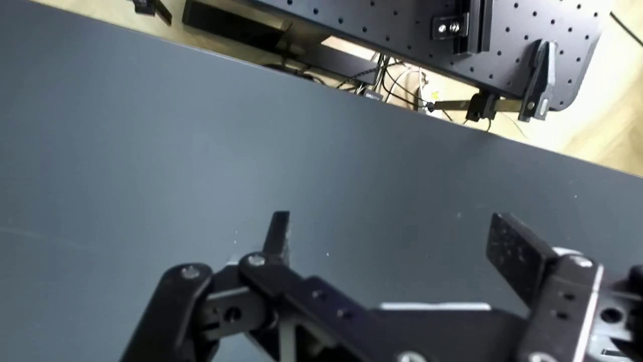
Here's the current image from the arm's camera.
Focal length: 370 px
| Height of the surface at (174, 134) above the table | 0 centimetres |
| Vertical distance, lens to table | 50 centimetres |
